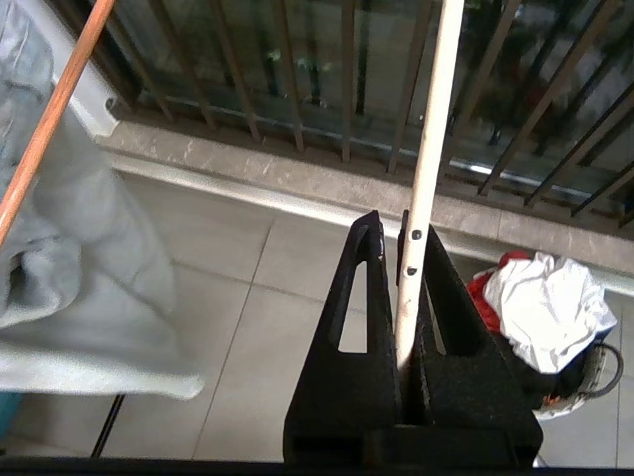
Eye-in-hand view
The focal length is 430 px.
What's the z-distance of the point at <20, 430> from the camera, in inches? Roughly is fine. 52
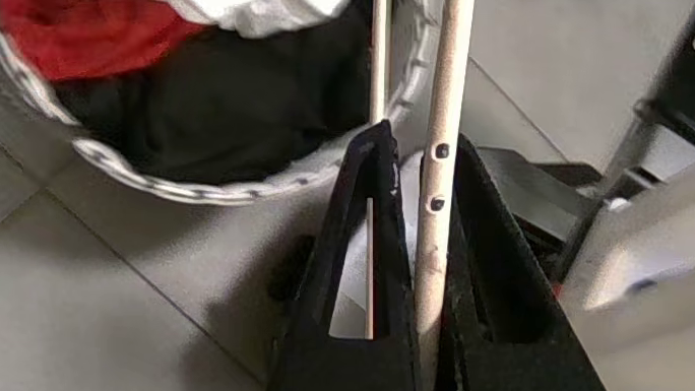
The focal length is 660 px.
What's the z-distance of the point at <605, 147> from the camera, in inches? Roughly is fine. 46
